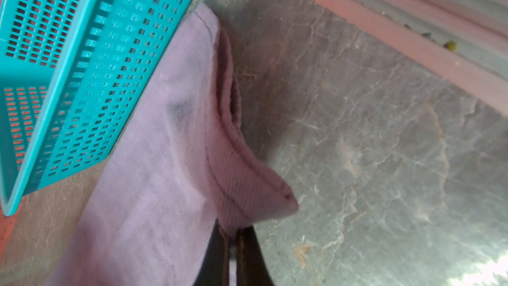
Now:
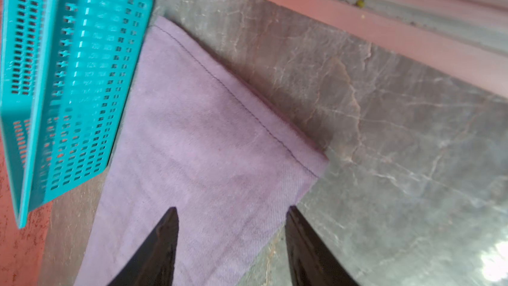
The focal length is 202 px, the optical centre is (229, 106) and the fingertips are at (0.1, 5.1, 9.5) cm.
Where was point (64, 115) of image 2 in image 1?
[80, 98]
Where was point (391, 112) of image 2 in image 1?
[489, 179]
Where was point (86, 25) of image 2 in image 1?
[126, 2]
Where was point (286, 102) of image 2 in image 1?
[354, 138]
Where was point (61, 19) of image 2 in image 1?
out of view
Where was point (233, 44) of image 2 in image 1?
[294, 59]
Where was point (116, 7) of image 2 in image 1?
out of view
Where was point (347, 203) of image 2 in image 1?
[412, 263]
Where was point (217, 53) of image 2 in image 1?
[271, 65]
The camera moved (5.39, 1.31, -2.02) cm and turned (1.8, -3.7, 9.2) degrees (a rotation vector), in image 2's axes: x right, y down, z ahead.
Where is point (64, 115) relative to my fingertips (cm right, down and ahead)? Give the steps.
In image 1: (80, 98)
Lens distortion: small
With the camera's turn undone = (80, 98) rotated by (-1.8, 3.7, -9.2) degrees = (100, 126)
Parallax in x = 100 − 64 = 36 px
Pixels from centre = 100 − 229 = -129 px
Depth = (focal length × move right − pixels from centre × move ahead) ÷ parallax = (202 × 5.39 − (-129) × (-2.02)) ÷ 36 = (1088.78 − 260.58) ÷ 36 = 828.2 ÷ 36 = 23.0 cm
Right of the camera = (x − centre x) × depth ÷ focal length = (64 − 229) × 23.0 ÷ 202 = -18.8 cm
Down from the camera = (y − centre y) × depth ÷ focal length = (115 − 106) × 23.0 ÷ 202 = 1.0 cm
Offset = (right, down, depth) − fingertips = (-18.8, 1.0, 23.0) − (0.1, 5.1, 9.5) = (-18.9, -4.1, 13.5) cm
Is that point where the fingertips would close? no
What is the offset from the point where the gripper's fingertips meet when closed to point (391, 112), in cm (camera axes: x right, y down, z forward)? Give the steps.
In image 1: (489, 179)
Lens distortion: small
With the camera's turn undone = (489, 179) rotated by (-1.8, 3.7, -9.2) degrees = (540, 145)
Parallax in x = 540 − 391 = 149 px
Pixels from centre = 540 − 229 = 311 px
Depth = (focal length × move right − pixels from centre × move ahead) ÷ parallax = (202 × 5.39 − 311 × (-2.02)) ÷ 149 = (1088.78 − (-628.22)) ÷ 149 = 1717 ÷ 149 = 11.5 cm
Right of the camera = (x − centre x) × depth ÷ focal length = (391 − 229) × 11.5 ÷ 202 = 9.2 cm
Down from the camera = (y − centre y) × depth ÷ focal length = (112 − 106) × 11.5 ÷ 202 = 0.3 cm
Offset = (right, down, depth) − fingertips = (9.2, 0.3, 11.5) − (0.1, 5.1, 9.5) = (9.1, -4.8, 2.0) cm
Is that point where the fingertips would close? no
